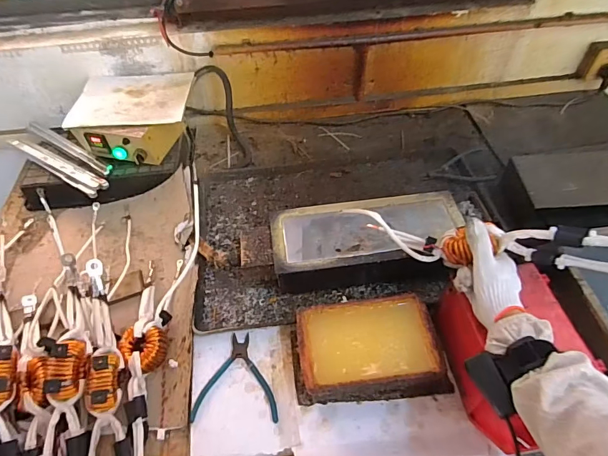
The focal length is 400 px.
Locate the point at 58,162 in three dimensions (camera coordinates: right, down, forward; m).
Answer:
(-0.560, -0.150, 0.914)

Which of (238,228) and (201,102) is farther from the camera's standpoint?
(201,102)

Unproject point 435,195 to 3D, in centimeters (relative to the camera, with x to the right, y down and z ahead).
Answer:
(24.7, -6.2, 75.4)

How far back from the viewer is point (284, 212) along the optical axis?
0.743 metres

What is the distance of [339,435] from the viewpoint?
22.56 inches

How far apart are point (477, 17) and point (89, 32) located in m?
0.943

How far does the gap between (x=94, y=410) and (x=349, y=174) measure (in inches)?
26.12

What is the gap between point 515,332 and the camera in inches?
18.24

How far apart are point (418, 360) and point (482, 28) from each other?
2.844ft

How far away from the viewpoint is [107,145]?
89.8cm

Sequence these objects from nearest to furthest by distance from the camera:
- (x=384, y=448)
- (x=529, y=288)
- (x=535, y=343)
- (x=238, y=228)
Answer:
(x=535, y=343) < (x=384, y=448) < (x=529, y=288) < (x=238, y=228)

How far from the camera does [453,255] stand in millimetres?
586

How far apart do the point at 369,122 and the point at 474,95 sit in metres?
0.319

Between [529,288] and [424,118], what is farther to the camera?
[424,118]

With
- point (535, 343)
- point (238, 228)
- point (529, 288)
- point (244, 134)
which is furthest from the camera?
point (244, 134)

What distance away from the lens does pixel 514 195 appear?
2.778ft

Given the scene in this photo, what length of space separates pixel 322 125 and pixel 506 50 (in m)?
0.525

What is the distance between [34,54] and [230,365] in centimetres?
85.6

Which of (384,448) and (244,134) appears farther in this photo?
(244,134)

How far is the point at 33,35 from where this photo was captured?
0.966 m

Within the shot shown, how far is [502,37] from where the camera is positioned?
40.60 inches

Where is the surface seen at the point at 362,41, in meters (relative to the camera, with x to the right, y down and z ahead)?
(0.141, -0.451, 0.970)

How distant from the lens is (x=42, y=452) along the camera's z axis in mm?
564
